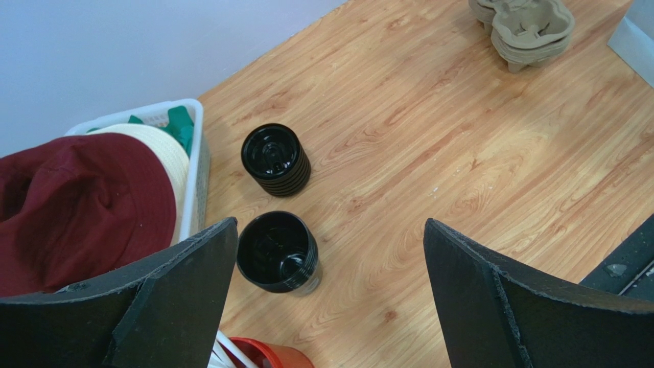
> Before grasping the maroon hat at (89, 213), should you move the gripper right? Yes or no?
No.
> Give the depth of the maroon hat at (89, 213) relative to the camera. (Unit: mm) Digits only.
379
